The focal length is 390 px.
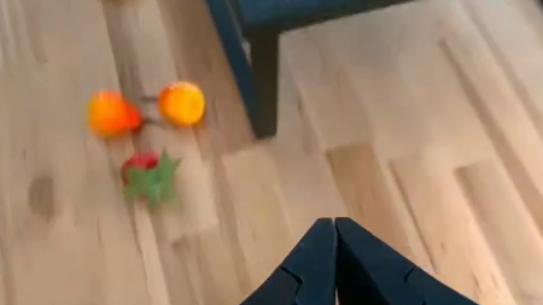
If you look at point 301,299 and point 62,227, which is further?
point 62,227

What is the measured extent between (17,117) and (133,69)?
89 mm

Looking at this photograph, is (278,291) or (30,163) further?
(30,163)

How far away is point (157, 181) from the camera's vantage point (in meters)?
0.26

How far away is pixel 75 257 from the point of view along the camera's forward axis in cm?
26.5

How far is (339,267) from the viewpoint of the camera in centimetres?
8.3

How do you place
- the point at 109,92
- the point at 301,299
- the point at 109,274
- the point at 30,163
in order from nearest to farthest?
the point at 301,299
the point at 109,274
the point at 30,163
the point at 109,92

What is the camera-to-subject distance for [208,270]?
26.4 centimetres

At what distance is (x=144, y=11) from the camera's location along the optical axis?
342 mm

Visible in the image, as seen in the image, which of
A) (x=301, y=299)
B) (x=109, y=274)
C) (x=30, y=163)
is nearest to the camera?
(x=301, y=299)

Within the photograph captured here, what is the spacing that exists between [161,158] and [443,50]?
0.25 m

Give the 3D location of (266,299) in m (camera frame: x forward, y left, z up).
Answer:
(0.062, 0.001, -0.023)

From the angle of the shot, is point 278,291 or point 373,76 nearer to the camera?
point 278,291

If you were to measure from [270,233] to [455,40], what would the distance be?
0.23m

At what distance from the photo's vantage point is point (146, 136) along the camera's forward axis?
29.8 centimetres

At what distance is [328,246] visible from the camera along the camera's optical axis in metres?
0.08

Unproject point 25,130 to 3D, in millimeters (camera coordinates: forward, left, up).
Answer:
(298, 177, 15)

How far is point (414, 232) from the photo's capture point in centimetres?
27.5

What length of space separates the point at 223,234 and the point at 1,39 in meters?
0.24

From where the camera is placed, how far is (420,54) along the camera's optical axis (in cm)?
33.3

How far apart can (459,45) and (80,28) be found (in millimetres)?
320

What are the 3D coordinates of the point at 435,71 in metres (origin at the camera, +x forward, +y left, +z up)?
(0.327, -0.140, 0.069)

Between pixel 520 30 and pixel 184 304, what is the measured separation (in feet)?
1.20
